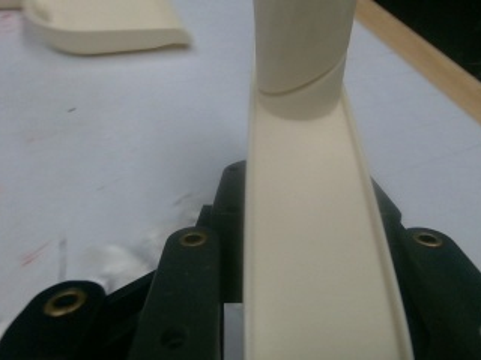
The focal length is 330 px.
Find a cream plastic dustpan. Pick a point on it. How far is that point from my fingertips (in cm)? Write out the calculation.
Where the fingertips would meet: at (291, 198), depth ≈ 11.2 cm
Cream plastic dustpan: at (121, 33), depth ≈ 22.1 cm
Forward = object depth - fingertip depth = 22.1 - 11.2 = 10.9 cm
Right of the fingertips ≈ -10.7 cm
Down from the fingertips ≈ -10.6 cm
Straight-line distance = sqrt(forward^2 + right^2 + down^2) = sqrt(10.9^2 + (-10.7)^2 + (-10.6)^2) = 18.6 cm
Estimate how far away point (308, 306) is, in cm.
6.5
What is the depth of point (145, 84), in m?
0.216
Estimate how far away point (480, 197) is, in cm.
20.1
